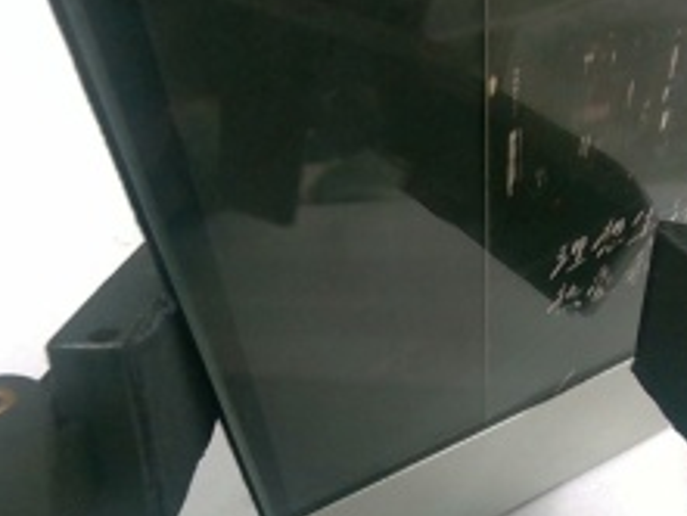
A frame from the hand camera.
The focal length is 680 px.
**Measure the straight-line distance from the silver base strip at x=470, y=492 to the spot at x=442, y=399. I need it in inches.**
~0.9 inches

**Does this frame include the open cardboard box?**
no

